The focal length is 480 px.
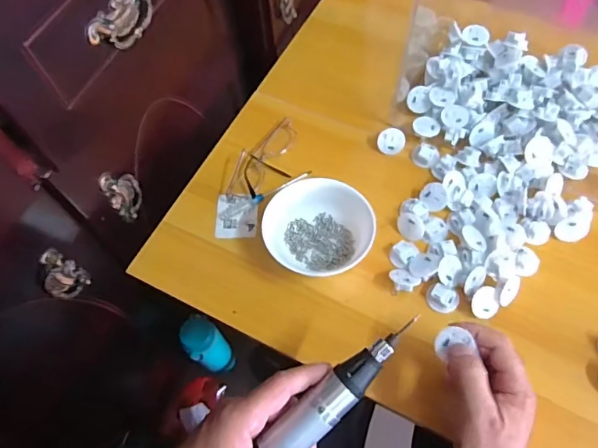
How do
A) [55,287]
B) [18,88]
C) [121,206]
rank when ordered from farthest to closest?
[121,206]
[55,287]
[18,88]

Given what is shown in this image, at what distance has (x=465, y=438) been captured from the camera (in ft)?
1.23

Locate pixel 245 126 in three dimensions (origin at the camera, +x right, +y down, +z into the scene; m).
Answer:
(-0.070, -0.127, 0.632)

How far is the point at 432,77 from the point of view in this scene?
602 millimetres

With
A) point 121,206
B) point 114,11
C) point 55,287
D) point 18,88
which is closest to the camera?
point 18,88

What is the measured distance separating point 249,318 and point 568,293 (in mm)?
341

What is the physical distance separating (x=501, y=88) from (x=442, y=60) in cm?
7.9

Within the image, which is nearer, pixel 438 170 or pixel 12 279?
pixel 12 279

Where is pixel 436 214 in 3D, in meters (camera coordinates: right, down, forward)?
(0.155, -0.011, 0.547)

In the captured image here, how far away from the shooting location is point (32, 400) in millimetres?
565

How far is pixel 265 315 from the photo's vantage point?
51.0 centimetres

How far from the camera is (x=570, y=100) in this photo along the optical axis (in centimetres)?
55.6

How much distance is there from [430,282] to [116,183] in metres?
0.36

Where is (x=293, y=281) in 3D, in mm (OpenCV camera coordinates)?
(-6, 62, 526)

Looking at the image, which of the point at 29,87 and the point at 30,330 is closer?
the point at 29,87

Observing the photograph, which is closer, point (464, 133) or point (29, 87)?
point (29, 87)

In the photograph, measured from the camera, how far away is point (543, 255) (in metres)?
0.53

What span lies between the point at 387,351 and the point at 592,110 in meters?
0.40

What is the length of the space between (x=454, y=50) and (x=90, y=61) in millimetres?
429

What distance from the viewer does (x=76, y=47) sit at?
409 mm

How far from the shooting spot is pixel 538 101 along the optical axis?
567 mm

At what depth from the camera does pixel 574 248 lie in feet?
1.74

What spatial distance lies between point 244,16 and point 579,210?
0.47 meters
